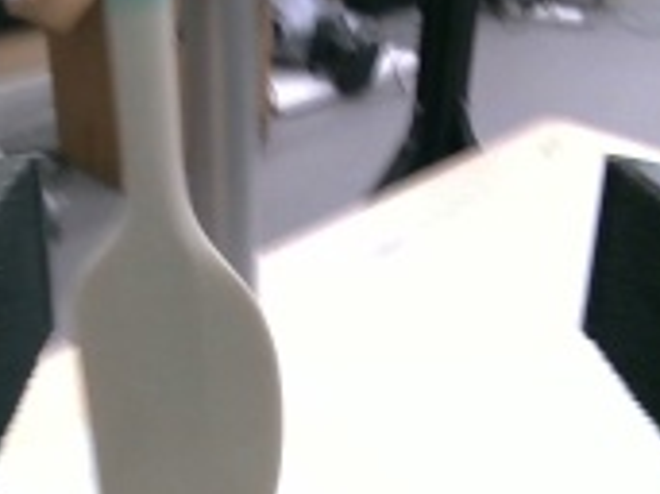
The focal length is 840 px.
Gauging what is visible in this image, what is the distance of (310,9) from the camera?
2718 mm

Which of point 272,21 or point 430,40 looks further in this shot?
point 272,21

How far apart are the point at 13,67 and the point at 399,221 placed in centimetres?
238.8

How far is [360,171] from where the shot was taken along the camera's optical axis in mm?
2277

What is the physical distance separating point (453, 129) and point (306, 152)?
2.657ft

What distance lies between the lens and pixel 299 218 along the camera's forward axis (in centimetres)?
203.3

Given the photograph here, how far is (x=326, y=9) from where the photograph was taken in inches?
109.82

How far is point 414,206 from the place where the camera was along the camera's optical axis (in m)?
0.689

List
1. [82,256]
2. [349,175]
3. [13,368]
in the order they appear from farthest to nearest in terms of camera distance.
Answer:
[349,175] > [82,256] > [13,368]

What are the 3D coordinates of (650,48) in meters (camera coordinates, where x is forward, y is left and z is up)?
(3.258, -1.205, 0.760)

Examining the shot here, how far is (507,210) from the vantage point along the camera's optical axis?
2.274ft

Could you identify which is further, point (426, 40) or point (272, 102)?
point (272, 102)

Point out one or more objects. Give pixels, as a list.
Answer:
- white blade (179, 384)

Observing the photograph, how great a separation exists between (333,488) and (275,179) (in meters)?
1.806

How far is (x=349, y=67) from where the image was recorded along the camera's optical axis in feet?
8.718

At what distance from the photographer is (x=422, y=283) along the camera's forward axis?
593 millimetres

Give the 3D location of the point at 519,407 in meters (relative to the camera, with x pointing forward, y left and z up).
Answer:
(0.491, -0.104, -0.088)

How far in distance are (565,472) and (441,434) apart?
0.063 meters
